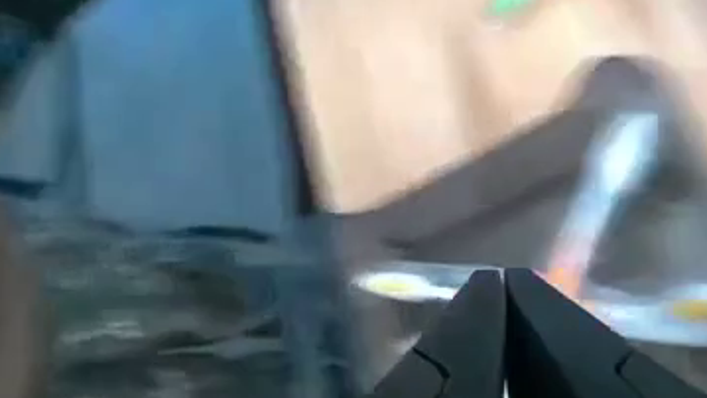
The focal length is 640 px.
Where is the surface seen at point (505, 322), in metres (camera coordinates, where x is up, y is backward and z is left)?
(-0.016, -0.082, -0.020)

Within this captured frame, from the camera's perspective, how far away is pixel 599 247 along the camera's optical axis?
297 millimetres

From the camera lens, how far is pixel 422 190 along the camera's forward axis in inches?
14.30

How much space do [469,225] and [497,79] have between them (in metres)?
0.09

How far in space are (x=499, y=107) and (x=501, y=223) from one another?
0.222 ft

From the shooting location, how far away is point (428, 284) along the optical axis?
32.4 centimetres

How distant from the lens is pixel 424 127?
1.244ft

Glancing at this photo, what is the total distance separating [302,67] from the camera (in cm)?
45.0

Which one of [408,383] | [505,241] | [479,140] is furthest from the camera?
[479,140]

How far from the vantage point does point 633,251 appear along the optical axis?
11.52 inches

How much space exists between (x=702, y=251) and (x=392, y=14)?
0.24 metres

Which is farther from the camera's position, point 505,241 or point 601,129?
point 505,241

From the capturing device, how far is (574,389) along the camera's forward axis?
0.205 ft

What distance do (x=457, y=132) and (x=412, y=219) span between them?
0.06 metres

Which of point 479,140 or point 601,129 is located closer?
point 601,129

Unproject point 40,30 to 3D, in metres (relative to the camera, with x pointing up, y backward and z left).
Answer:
(0.165, -0.663, 0.301)

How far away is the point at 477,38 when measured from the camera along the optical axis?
0.37m

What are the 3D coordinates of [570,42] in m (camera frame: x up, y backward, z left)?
(0.085, -0.329, -0.117)

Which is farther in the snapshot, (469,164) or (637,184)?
(469,164)

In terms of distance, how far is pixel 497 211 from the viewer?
0.33 m

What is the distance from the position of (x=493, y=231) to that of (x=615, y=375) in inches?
10.78

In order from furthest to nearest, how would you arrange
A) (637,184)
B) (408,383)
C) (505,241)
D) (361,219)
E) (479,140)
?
1. (361,219)
2. (479,140)
3. (505,241)
4. (637,184)
5. (408,383)

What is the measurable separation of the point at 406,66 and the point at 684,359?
230mm
